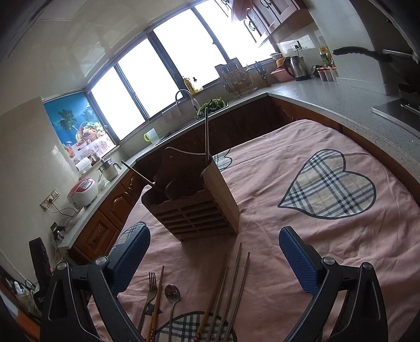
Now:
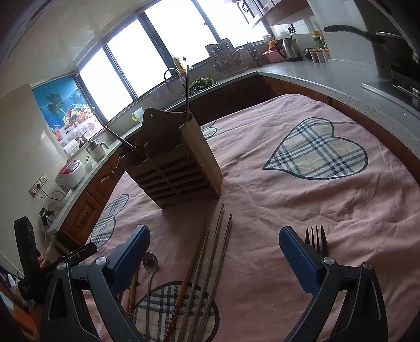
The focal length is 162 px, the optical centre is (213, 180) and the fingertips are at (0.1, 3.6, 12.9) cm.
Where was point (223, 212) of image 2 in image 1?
[241, 250]
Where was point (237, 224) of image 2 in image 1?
[254, 262]
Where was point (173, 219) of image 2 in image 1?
[193, 253]
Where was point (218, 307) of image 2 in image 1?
[236, 334]
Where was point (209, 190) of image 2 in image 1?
[228, 228]
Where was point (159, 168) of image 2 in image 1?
[180, 209]
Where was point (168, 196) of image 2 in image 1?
[188, 232]
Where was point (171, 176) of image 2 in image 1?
[191, 216]
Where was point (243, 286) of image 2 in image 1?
[259, 316]
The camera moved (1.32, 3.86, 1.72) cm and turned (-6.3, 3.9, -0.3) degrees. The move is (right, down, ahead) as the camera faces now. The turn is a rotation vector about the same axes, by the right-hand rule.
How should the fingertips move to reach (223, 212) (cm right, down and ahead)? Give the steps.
Same point in image 1: (241, 250)
Lens distortion: too large to triangulate
Estimated depth ≈ 24.7 cm
Right of the camera = (x − centre x) × depth / focal length = (223 − 213) × 24.7 / 162 = 1.5 cm
Down from the camera = (y − centre y) × depth / focal length = (212 − 180) × 24.7 / 162 = 4.9 cm
From the fingertips = (right, down, depth) − fingertips = (1.5, 4.9, 24.7) − (0.1, 3.6, 12.9) = (1.4, 1.3, 11.8) cm
Between the fingers? no
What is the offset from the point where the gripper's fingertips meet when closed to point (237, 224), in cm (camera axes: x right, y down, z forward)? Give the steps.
Same point in image 1: (254, 262)
Lens distortion: too large to triangulate
Estimated depth ≈ 21.8 cm
Right of the camera ≈ 3.4 cm
Down from the camera ≈ 6.1 cm
From the fingertips = (right, down, depth) − fingertips = (3.4, 6.1, 21.8) − (0.1, 3.6, 12.9) = (3.3, 2.5, 8.9) cm
Between the fingers? no
